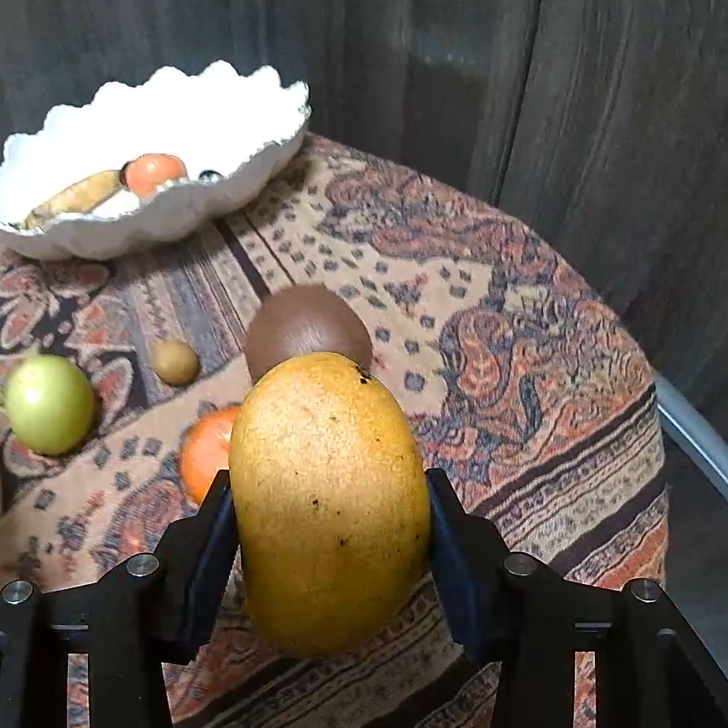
Input: What's the camera's distance to the green apple? Answer in cm.
Output: 17.6
Input: Hey, how wide's the yellow fruit at (329, 489)? Answer in cm.
Output: 4.4
Input: How far away from the viewer does the yellow fruit at (329, 489) sit? Answer in cm.
Output: 9.3
